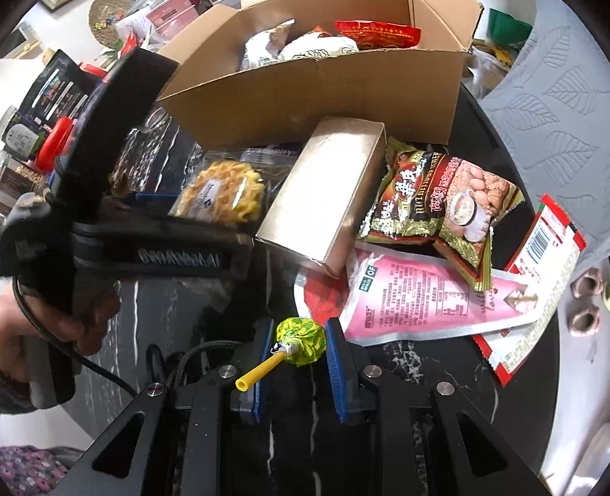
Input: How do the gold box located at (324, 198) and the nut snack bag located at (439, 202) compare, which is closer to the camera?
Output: The nut snack bag
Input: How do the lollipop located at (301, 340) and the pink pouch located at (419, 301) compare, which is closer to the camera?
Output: The lollipop
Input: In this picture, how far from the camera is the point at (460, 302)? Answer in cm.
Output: 11.4 centimeters
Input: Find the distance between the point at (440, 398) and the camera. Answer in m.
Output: 0.056 meters
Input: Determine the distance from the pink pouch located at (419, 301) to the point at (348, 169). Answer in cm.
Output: 8.4 centimeters
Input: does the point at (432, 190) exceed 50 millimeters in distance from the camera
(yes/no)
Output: Yes
